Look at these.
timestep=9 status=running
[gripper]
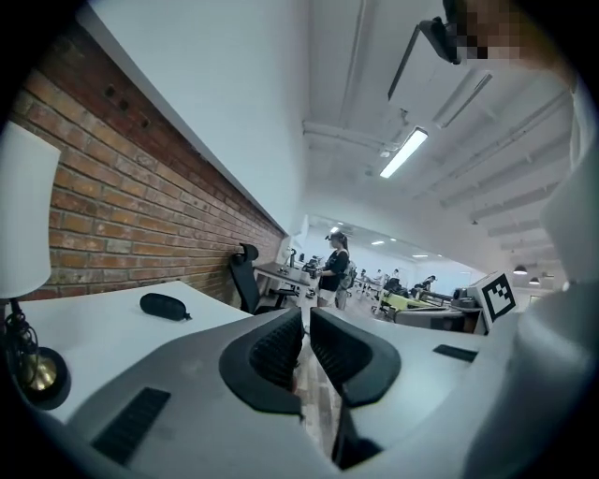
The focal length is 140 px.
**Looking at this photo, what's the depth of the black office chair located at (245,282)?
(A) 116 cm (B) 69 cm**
A

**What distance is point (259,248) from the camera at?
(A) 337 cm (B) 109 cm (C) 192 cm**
C

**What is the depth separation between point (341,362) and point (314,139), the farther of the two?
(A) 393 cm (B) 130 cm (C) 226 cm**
C

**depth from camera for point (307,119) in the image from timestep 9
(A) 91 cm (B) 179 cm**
B

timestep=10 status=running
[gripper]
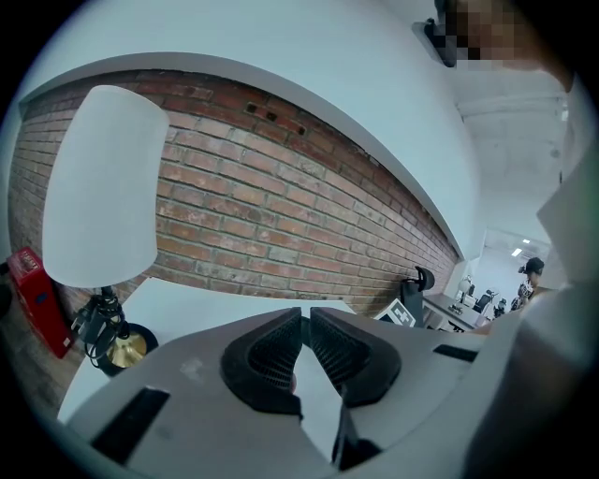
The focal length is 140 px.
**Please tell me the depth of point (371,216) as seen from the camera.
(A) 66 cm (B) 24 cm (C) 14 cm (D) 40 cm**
A

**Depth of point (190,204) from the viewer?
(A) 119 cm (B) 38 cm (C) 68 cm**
B

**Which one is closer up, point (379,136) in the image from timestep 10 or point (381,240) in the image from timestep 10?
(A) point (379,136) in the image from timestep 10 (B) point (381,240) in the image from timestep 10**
A

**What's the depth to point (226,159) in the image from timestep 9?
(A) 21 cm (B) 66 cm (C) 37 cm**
B

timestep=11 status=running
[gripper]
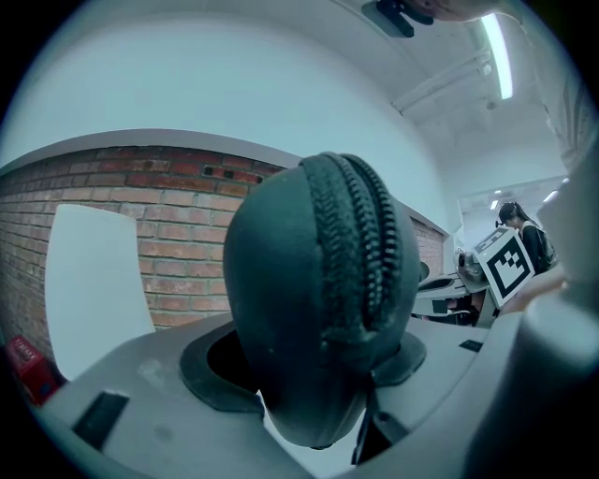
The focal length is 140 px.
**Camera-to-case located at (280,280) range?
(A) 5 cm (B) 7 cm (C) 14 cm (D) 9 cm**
B

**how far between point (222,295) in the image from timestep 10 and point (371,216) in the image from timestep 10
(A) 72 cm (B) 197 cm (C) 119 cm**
A

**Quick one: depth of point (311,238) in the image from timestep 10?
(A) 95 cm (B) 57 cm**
B

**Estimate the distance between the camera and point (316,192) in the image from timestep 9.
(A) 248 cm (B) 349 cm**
B

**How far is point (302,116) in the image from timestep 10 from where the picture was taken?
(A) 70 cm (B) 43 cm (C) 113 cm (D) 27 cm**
B

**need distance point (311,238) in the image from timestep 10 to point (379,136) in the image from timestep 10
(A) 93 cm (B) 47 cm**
B

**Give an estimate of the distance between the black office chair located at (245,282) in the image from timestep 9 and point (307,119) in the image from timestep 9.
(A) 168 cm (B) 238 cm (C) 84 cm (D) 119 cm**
B

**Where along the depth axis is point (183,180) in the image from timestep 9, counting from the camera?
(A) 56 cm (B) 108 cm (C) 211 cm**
A

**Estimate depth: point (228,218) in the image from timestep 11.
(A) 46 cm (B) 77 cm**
A

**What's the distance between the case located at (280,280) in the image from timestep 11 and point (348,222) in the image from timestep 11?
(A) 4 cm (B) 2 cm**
A

